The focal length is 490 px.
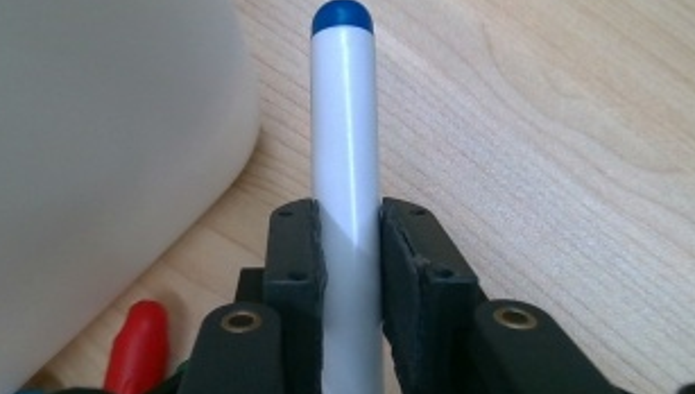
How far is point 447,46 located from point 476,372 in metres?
0.12

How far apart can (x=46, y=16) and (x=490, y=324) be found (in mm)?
72

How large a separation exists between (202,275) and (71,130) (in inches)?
3.21

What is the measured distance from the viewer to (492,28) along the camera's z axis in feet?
0.56

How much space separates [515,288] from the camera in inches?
5.81

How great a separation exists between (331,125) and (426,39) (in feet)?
0.29

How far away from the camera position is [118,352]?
13.0 centimetres

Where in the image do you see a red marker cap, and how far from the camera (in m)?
[141, 345], 0.132 m

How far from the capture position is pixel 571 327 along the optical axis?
0.14 m

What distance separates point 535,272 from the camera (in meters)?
0.15

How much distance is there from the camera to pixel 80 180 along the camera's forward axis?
0.09m

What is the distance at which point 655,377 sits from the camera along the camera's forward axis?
0.14 meters

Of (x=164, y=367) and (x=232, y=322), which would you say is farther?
(x=164, y=367)

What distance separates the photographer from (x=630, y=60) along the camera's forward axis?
167 millimetres

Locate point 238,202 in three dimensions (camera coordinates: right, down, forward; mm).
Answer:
(-35, 2, 156)

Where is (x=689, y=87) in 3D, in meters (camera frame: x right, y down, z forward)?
(0.107, -0.034, 0.164)

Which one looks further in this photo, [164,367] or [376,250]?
[164,367]

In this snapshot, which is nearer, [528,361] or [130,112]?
[528,361]
